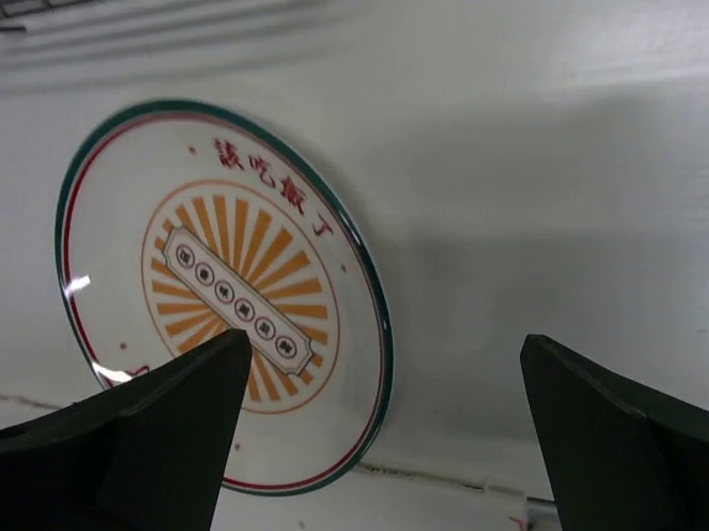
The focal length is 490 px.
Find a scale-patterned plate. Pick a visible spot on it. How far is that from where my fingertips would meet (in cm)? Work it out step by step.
Where the fingertips would meet: pixel (382, 343), depth ≈ 14.9 cm
Scale-patterned plate: pixel (198, 229), depth ≈ 24.2 cm
Forward = object depth - fingertip depth = 24.2 - 14.9 = 9.3 cm
Right of the fingertips ≈ -9.4 cm
Down from the fingertips ≈ -4.3 cm
Straight-line distance = √(forward² + right² + down²) = √(9.3² + (-9.4)² + (-4.3)²) = 13.9 cm
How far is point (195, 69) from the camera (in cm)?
21.7
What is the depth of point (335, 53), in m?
0.19
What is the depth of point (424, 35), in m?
0.17
